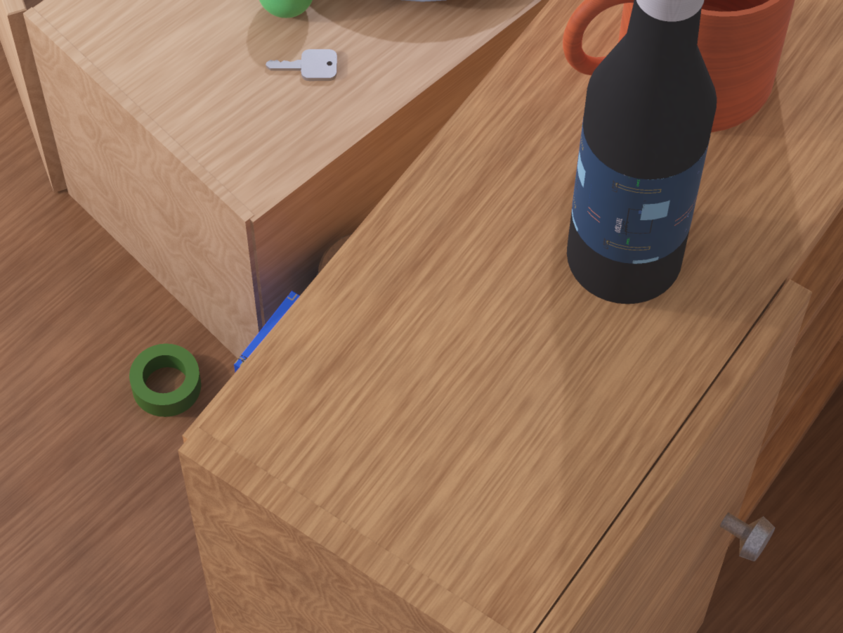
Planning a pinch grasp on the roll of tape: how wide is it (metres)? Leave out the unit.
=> 0.05
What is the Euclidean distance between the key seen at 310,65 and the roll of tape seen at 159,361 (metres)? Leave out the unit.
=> 0.27
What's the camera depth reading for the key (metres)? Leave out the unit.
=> 1.44
